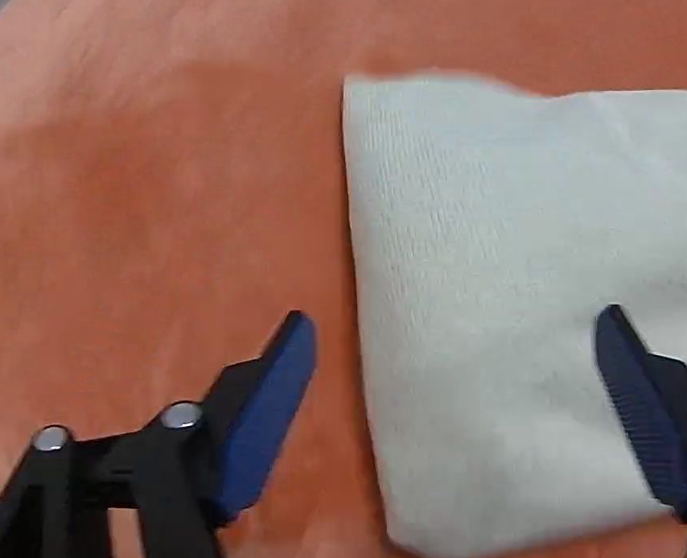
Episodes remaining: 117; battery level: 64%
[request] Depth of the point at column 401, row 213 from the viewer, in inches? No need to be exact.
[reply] 9 in
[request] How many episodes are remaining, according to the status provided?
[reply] There are 117 episodes remaining.
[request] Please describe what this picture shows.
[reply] The picture shows a folded white cloth lying on an orange fabric surface, with the two dark blue and black fingers of a gripper in the foreground.
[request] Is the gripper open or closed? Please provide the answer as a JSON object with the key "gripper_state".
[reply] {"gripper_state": "open"}
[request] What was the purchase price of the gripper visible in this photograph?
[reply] The photograph cannot show this.
